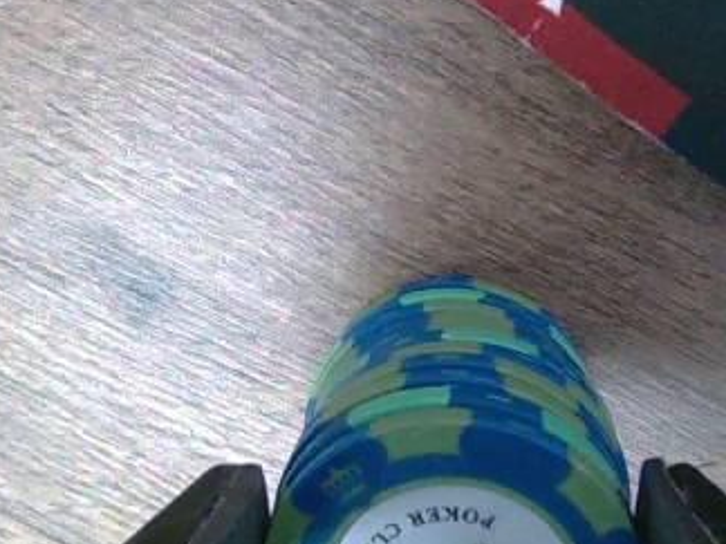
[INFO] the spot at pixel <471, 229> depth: 12.2 cm.
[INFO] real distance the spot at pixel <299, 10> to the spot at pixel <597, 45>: 4.0 cm.
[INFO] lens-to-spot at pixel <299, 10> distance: 11.6 cm.
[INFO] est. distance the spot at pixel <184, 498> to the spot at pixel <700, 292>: 7.4 cm.
